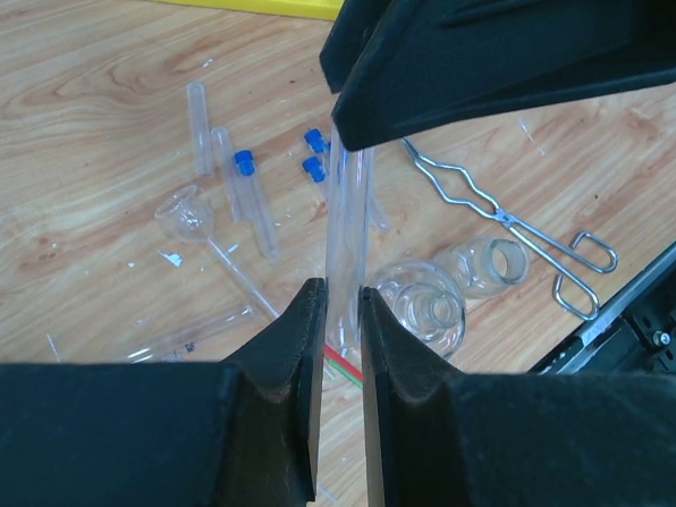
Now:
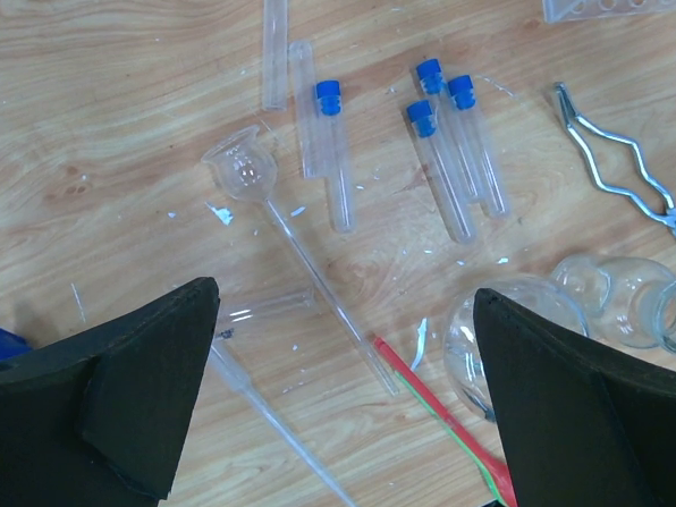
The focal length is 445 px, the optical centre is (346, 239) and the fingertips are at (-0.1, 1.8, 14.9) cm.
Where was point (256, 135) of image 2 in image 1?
[195, 194]
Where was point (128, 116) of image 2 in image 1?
[89, 194]
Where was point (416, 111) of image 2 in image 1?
[309, 165]
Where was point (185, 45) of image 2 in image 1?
[131, 139]
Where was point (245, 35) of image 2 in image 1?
[177, 127]
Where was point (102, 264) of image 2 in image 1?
[74, 313]
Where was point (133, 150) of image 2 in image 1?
[94, 219]
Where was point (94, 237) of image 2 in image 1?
[65, 292]
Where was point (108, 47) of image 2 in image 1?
[69, 146]
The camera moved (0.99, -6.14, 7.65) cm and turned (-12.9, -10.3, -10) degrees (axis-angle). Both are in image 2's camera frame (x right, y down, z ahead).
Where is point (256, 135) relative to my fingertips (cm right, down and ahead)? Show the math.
Same point in image 1: (195, 194)
Lens distortion: small
With the camera's turn undone = (195, 194) rotated by (12.9, 10.3, 10) degrees = (293, 74)
Shift in y = 74 − 135 = -61 px
Pixels from centre = 74 − 239 = -165 px
Depth = (focal length × move down − pixels from centre × move ahead) ÷ shift = (445 × (-6.14) − (-165) × 7.65) ÷ (-61) = (-2732.3 − (-1262.25)) ÷ (-61) = -1470.05 ÷ (-61) = 24.1 cm
Right of the camera = (x − centre x) × depth ÷ focal length = (256 − 346) × 24.1 ÷ 445 = -4.9 cm
Down from the camera = (y − centre y) × depth ÷ focal length = (135 − 239) × 24.1 ÷ 445 = -5.6 cm
From the fingertips = (right, down, depth) − fingertips = (-4.9, -5.6, 24.1) − (-0.1, 1.8, 14.9) = (-4.8, -7.4, 9.2) cm
Between the fingers? no
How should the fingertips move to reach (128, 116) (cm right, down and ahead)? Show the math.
Same point in image 1: (89, 194)
Lens distortion: small
With the camera's turn undone = (89, 194) rotated by (12.9, 10.3, 10) degrees = (195, 60)
Shift in x = 195 − 128 = 67 px
Pixels from centre = 195 − 346 = -151 px
Depth = (focal length × move right − pixels from centre × move ahead) ÷ shift = (445 × 0.99 − (-151) × 7.65) ÷ 67 = (440.55 − (-1155.15)) ÷ 67 = 1595.7 ÷ 67 = 23.8 cm
Right of the camera = (x − centre x) × depth ÷ focal length = (128 − 346) × 23.8 ÷ 445 = -11.7 cm
Down from the camera = (y − centre y) × depth ÷ focal length = (116 − 239) × 23.8 ÷ 445 = -6.6 cm
From the fingertips = (right, down, depth) − fingertips = (-11.7, -6.6, 23.8) − (-0.1, 1.8, 14.9) = (-11.6, -8.4, 8.9) cm
Between the fingers? no
